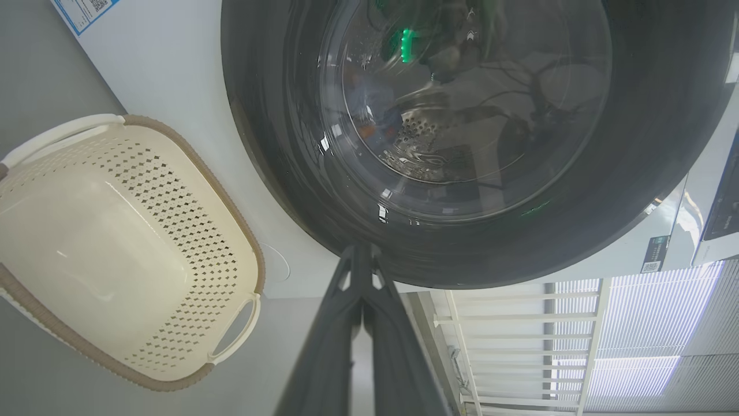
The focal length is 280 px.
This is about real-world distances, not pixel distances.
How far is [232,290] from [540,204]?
1.459 feet

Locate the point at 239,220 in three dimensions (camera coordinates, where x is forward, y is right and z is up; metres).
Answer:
(0.423, -0.193, -0.028)

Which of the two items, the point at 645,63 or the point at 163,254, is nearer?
the point at 645,63

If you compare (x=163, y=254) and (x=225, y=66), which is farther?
(x=163, y=254)

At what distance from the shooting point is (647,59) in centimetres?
22.4

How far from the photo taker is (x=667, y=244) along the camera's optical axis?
32.6 centimetres

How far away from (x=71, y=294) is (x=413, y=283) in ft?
1.419

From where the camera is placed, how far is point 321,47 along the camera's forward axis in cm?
29.8

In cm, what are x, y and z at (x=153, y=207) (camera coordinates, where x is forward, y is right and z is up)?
(41.7, -32.2, -0.8)

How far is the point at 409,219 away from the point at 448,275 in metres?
0.092

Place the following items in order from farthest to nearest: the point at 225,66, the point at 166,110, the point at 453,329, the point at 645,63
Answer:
the point at 453,329, the point at 166,110, the point at 225,66, the point at 645,63

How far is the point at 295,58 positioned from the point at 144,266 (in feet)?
1.236

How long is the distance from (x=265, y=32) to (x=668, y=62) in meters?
0.353

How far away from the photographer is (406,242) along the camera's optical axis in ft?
1.255

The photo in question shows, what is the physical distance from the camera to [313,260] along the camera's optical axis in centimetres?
49.1

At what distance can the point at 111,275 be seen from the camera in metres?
0.371

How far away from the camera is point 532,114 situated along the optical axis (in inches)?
11.85

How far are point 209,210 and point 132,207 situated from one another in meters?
0.115

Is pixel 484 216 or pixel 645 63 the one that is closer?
pixel 645 63

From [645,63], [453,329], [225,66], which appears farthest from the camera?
[453,329]

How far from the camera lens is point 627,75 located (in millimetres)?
238

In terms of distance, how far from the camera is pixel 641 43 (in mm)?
221

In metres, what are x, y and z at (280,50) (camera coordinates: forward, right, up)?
(0.282, -0.089, 0.152)
